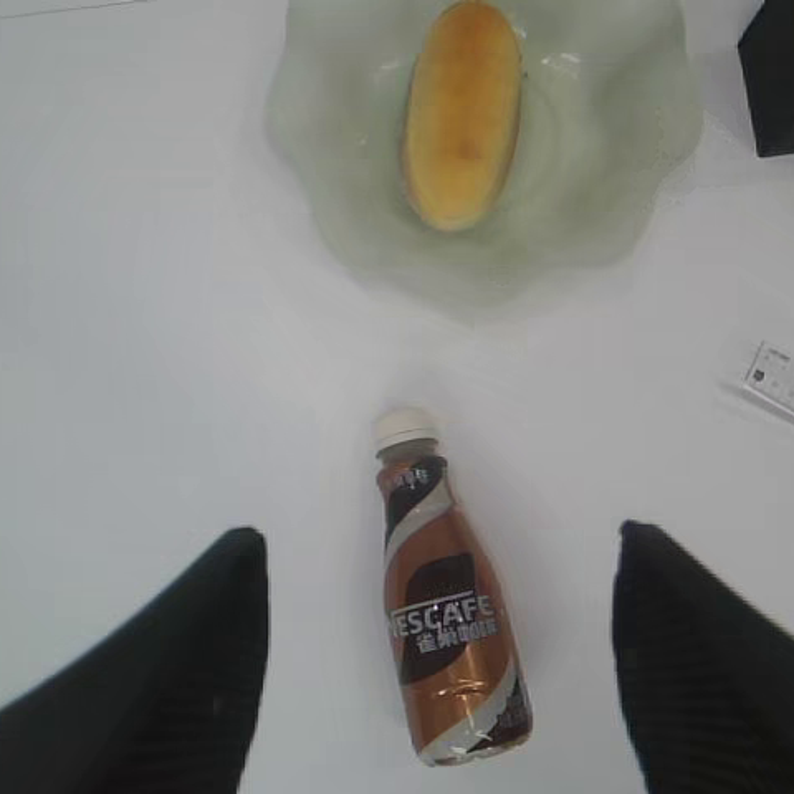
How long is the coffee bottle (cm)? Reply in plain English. The estimated length of the coffee bottle is 16.4 cm.
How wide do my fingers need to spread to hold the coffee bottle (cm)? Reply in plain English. To fit around the coffee bottle, the fingers should spread 5.5 cm.
